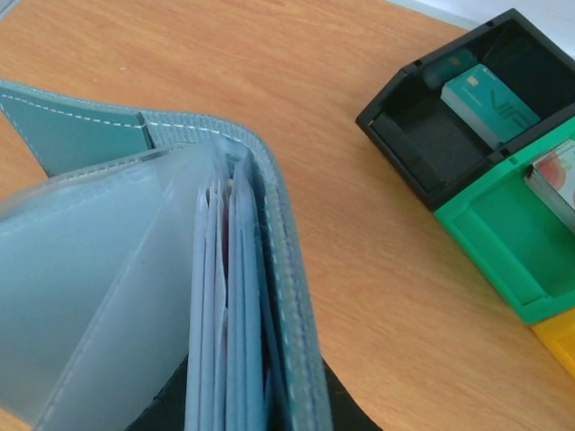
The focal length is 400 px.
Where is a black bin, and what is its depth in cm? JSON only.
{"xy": [414, 149], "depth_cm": 37.3}
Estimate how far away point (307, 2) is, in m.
0.502
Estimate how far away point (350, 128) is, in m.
0.432
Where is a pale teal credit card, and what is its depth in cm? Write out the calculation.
Position in the image: (488, 102)
Edges: (468, 126), (507, 86)
Apparent span = sqrt((507 - 468)^2 + (126 - 86)^2) = 56 px
Actual span ≈ 6.1 cm
Depth = focal length * actual span / apparent span = 400 * 6.1 / 56 = 43.6 cm
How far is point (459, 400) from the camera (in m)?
0.332
